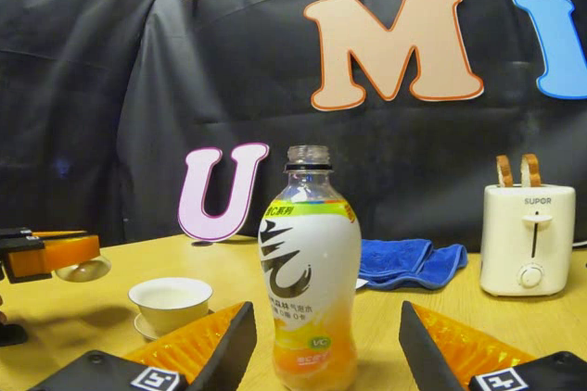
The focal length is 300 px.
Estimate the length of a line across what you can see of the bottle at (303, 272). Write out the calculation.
Physical size: about 5.7 cm
Opposite edges: (263, 272), (358, 272)
Size in the image = 358 - 263 = 95 px
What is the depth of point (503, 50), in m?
0.51
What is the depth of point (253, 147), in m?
0.79
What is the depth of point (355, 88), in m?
0.65
